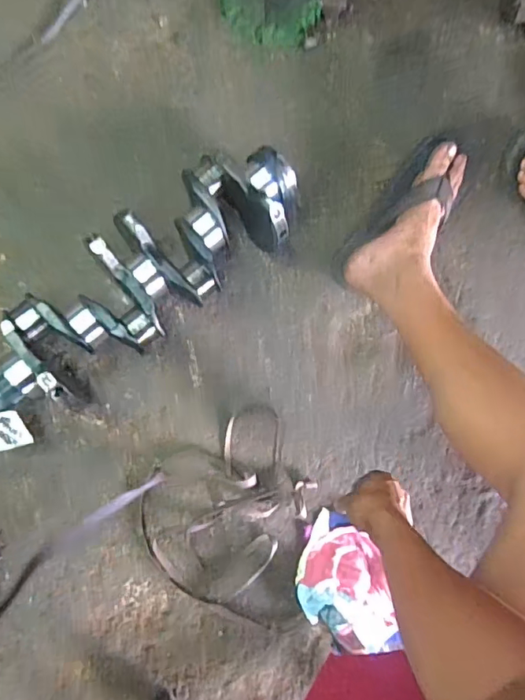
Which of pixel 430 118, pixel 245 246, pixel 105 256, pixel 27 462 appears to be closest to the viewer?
pixel 105 256

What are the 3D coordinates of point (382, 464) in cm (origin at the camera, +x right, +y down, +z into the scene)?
(18.4, 17.8, 75.6)

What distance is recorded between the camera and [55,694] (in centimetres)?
65.6

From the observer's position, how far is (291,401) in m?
0.758

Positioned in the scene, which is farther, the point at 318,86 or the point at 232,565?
the point at 318,86

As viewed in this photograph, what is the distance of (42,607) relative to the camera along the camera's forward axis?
66.9cm

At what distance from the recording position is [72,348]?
2.392ft

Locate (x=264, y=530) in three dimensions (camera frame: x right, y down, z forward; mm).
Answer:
(3, 267, 716)

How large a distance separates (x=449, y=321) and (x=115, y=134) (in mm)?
579

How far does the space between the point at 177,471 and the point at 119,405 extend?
127 mm

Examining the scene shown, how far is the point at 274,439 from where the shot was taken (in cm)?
74.4

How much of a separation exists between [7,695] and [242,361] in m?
0.564

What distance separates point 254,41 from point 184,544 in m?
0.793

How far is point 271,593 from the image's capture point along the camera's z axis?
27.95 inches

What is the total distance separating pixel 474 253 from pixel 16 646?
0.901 m

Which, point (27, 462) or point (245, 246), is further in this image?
point (245, 246)

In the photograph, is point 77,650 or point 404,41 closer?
point 77,650

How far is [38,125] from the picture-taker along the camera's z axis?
79.6 centimetres

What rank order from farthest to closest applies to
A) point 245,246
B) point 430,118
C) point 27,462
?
point 430,118 > point 245,246 > point 27,462

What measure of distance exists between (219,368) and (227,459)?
0.135 metres

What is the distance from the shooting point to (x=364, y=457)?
755 mm

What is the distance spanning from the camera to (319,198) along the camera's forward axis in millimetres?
825

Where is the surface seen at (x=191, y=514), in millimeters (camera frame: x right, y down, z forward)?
(-102, 241, 712)
